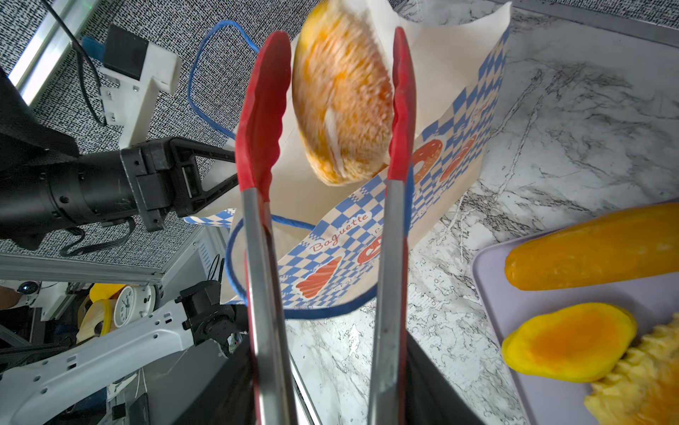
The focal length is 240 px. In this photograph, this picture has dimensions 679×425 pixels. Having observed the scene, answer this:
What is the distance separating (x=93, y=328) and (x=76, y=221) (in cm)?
73.7

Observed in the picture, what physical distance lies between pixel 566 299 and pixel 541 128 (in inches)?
8.90

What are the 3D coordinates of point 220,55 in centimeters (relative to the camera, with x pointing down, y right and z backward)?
(-28.1, -21.9, -47.7)

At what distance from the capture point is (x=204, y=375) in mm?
517

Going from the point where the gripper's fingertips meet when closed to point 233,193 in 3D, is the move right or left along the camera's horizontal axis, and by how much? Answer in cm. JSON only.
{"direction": "left", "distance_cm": 10.0}

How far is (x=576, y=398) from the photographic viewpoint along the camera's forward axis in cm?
26.4

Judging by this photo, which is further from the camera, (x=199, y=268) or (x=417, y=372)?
(x=199, y=268)

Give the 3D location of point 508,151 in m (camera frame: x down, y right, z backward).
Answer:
(-0.076, 0.277, -0.367)

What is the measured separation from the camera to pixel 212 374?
50.8cm

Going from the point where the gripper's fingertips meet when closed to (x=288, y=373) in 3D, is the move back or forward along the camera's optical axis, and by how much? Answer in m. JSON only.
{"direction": "back", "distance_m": 0.022}

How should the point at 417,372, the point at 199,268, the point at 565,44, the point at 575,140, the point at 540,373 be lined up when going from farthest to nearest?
the point at 199,268, the point at 565,44, the point at 575,140, the point at 540,373, the point at 417,372

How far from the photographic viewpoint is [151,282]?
0.685 metres

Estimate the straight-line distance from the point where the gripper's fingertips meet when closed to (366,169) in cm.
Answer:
8.6

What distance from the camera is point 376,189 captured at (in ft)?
0.546

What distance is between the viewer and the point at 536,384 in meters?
0.281

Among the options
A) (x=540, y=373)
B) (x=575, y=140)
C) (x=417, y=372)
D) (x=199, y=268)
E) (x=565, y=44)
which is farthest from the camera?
(x=199, y=268)

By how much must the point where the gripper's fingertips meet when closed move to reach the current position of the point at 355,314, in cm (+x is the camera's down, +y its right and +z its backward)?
(12.6, 4.5, -31.3)

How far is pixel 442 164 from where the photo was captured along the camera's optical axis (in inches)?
8.14

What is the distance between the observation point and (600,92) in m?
0.334

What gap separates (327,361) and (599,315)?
0.357 m

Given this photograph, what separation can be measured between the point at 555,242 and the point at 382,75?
0.962 ft

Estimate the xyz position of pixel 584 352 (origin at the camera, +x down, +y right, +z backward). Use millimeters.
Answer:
(142, 262, -244)

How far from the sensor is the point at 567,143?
1.098 feet

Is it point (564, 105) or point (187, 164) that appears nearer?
point (187, 164)

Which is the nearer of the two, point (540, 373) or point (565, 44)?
point (540, 373)

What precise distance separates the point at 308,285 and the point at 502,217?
11.87 inches

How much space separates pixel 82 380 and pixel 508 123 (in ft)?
2.290
